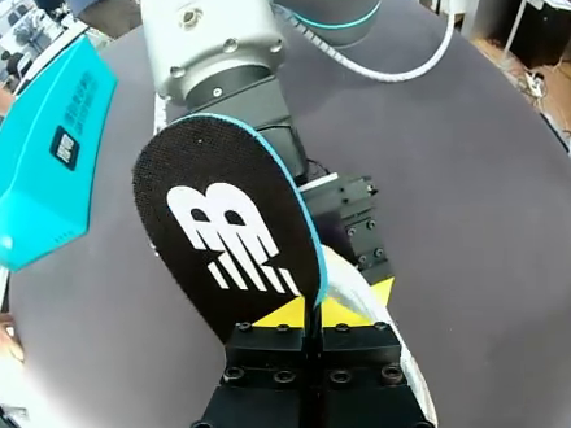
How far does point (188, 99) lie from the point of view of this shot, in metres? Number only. 0.153
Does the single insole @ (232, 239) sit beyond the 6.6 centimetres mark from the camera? Yes.
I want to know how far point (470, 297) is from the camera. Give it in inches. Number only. 7.6
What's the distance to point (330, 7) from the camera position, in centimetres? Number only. 17.5
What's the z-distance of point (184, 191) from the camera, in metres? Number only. 0.104
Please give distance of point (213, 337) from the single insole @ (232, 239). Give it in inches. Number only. 6.6
